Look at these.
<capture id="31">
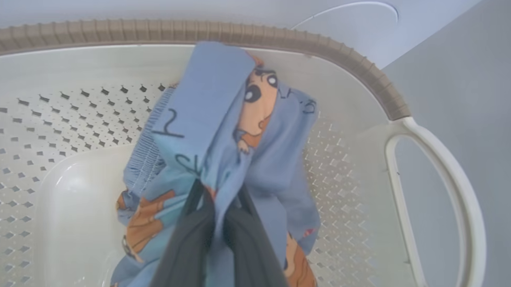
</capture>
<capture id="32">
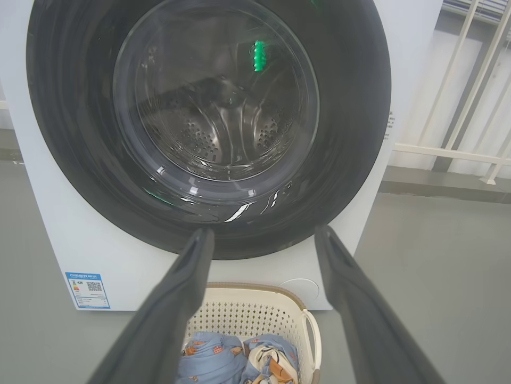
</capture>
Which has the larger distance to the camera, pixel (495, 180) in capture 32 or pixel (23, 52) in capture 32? pixel (495, 180) in capture 32
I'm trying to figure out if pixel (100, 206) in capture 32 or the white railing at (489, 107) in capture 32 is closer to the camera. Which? pixel (100, 206) in capture 32
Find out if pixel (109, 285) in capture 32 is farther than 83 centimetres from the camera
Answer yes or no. no
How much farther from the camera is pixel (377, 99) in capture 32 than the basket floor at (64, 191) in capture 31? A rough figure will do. 14 centimetres
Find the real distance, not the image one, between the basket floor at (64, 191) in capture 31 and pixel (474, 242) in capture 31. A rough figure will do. 29 centimetres
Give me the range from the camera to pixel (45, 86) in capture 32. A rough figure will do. 34 centimetres
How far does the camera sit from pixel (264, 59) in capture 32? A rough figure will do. 38 centimetres
